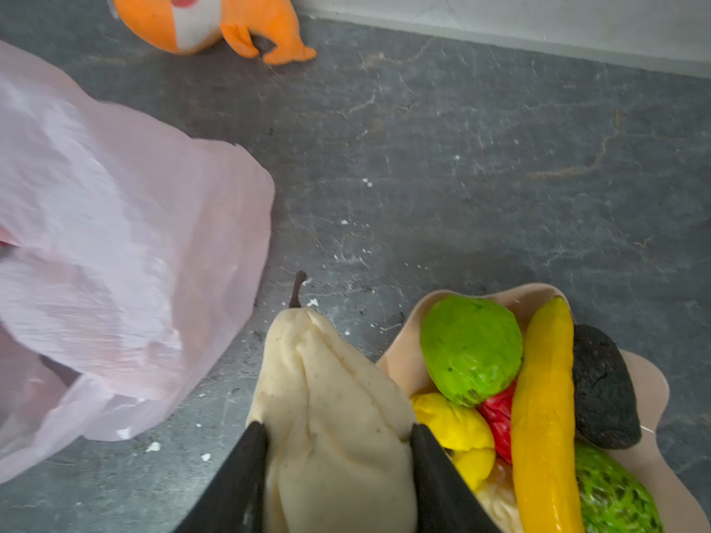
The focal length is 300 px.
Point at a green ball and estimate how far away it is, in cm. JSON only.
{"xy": [469, 351], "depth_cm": 20.1}
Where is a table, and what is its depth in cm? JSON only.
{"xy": [533, 185], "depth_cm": 34.0}
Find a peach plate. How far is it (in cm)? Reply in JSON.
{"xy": [650, 383], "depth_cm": 22.8}
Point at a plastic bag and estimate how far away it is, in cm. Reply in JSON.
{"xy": [72, 230], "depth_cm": 13.3}
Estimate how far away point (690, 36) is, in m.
0.36
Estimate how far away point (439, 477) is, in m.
0.07
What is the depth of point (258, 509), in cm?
8.0
